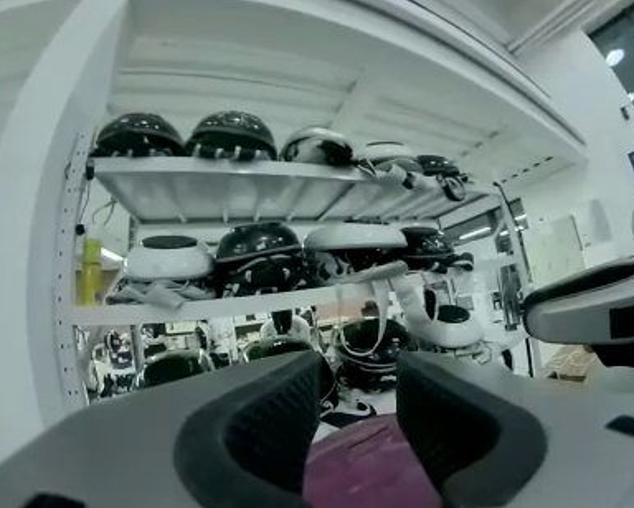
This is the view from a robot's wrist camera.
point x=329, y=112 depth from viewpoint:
1.91 m
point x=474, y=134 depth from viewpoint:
2.31 m
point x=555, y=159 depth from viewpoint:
2.77 m
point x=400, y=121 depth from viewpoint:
2.09 m
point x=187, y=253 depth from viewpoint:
0.73 m
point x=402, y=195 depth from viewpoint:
1.22 m
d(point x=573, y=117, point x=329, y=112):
4.15 m
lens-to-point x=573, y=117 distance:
2.40 m
